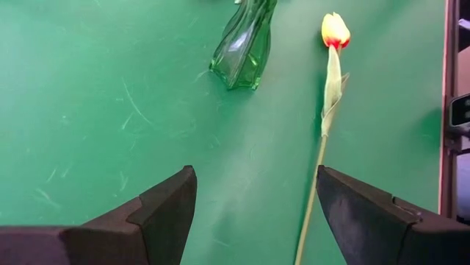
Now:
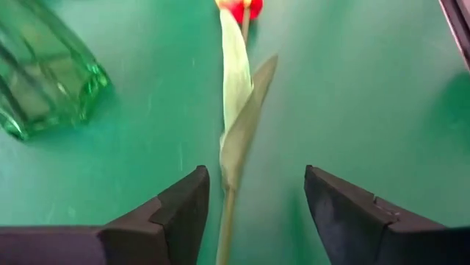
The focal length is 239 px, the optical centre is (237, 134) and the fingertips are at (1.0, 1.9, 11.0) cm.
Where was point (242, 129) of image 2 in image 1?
[333, 113]
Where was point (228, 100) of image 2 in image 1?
[327, 96]
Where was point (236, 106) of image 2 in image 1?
[331, 101]
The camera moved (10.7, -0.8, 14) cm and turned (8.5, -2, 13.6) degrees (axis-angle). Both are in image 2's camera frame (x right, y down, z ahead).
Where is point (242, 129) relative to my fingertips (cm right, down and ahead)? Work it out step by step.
Match in image 1: (333, 113)
Lens distortion: small
With the camera's turn undone = (333, 113) rotated by (-8.5, 2, -13.6) degrees = (338, 125)
Shift in x = 338 - 242 = 96 px
Pixels from centre = 338 - 237 = 101 px
Depth = (focal length * move right - pixels from centre * move ahead) / shift = (239 * 10.7 - 101 * 14) / 96 = (2557.3 - 1414) / 96 = 1143.3 / 96 = 11.9 cm
Right of the camera = (x - centre x) * depth / focal length = (242 - 237) * 11.9 / 239 = 0.2 cm
Down from the camera = (y - centre y) * depth / focal length = (129 - 134) * 11.9 / 239 = -0.2 cm
Offset = (right, down, depth) - fingertips = (0.2, -0.2, 11.9) - (1.0, 1.9, 11.0) = (-0.8, -2.1, 0.9) cm
Between the fingers? no
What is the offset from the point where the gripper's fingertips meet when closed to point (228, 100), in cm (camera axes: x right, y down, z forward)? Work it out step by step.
Match in image 1: (327, 96)
Lens distortion: small
With the camera's turn undone = (327, 96) rotated by (-8.5, 2, -13.6) degrees = (327, 110)
Shift in x = 327 - 228 = 99 px
Pixels from centre = 327 - 237 = 90 px
Depth = (focal length * move right - pixels from centre * move ahead) / shift = (239 * 10.7 - 90 * 14) / 99 = (2557.3 - 1260) / 99 = 1297.3 / 99 = 13.1 cm
Right of the camera = (x - centre x) * depth / focal length = (228 - 237) * 13.1 / 239 = -0.5 cm
Down from the camera = (y - centre y) * depth / focal length = (100 - 134) * 13.1 / 239 = -1.9 cm
Offset = (right, down, depth) - fingertips = (-0.5, -1.9, 13.1) - (1.0, 1.9, 11.0) = (-1.5, -3.8, 2.1) cm
Between the fingers? no
